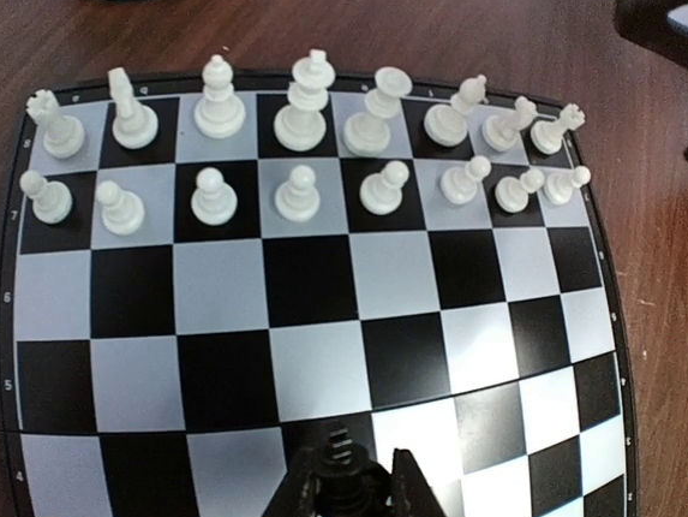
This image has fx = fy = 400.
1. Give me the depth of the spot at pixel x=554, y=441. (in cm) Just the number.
14.4
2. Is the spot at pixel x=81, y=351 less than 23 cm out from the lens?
Yes
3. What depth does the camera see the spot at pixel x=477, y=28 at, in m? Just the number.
0.224
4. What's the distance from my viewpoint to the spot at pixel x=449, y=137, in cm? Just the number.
16.4
